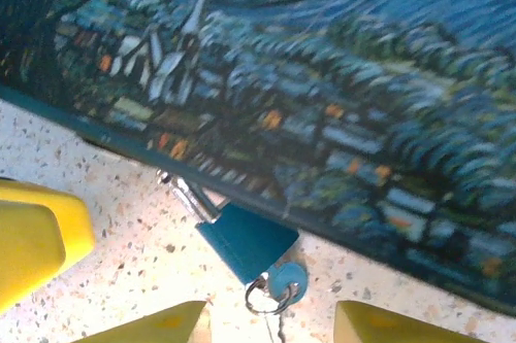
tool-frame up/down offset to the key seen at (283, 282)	2 cm down
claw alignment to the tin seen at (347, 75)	1 cm to the right / 6 cm up
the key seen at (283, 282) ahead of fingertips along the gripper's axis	4 cm
